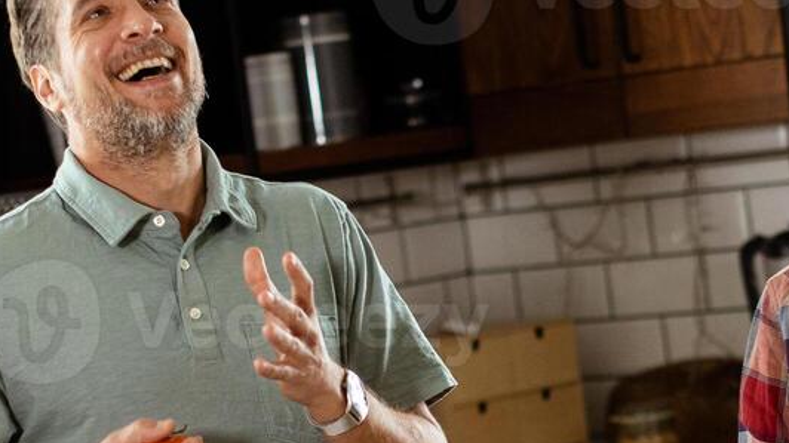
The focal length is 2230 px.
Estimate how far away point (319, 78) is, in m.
4.094
